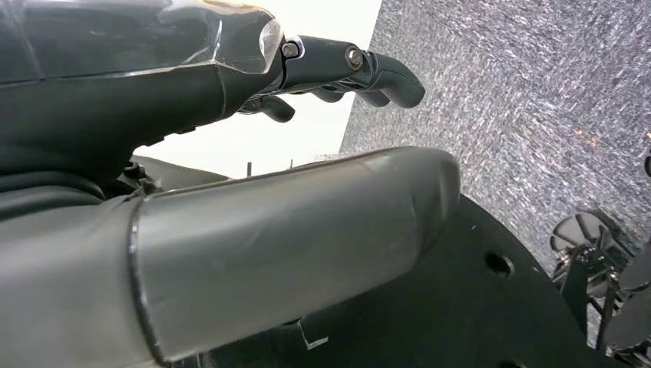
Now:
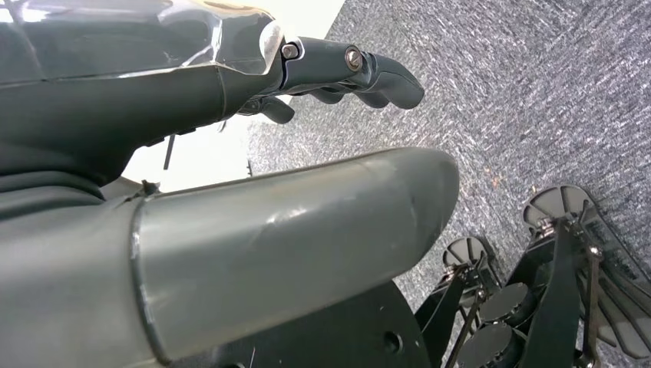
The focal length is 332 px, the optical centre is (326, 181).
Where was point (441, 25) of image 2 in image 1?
[481, 1]
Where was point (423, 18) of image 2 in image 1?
[460, 1]
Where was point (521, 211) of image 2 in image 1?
[641, 166]
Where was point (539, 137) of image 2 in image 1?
[638, 74]
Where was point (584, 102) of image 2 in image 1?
out of view
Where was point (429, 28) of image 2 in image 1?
[469, 9]
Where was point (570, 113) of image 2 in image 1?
out of view
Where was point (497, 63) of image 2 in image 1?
[557, 13]
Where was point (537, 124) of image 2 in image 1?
[631, 61]
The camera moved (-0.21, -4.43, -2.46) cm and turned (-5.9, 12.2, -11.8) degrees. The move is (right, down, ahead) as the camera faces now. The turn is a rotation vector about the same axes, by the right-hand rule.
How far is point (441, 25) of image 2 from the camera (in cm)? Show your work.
In image 1: (481, 1)
Lens distortion: small
With the camera's turn undone = (481, 1) rotated by (5.9, -12.2, 11.8) degrees = (443, 0)
Shift in y = 0 − 25 = -25 px
Pixels from centre = 0 − 181 = -181 px
Depth = (focal length × move down − pixels from centre × move ahead) / shift = (332 × (-4.43) − (-181) × (-2.46)) / (-25) = (-1470.76 − 445.26) / (-25) = -1916.02 / (-25) = 76.6 cm
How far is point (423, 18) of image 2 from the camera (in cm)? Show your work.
In image 1: (460, 1)
Lens distortion: small
With the camera's turn undone = (460, 1) rotated by (5.9, -12.2, 11.8) degrees = (425, -6)
Shift in y = -6 − 18 = -24 px
Pixels from centre = -6 − 181 = -187 px
Depth = (focal length × move down − pixels from centre × move ahead) / shift = (332 × (-4.43) − (-187) × (-2.46)) / (-24) = (-1470.76 − 460.02) / (-24) = -1930.78 / (-24) = 80.4 cm
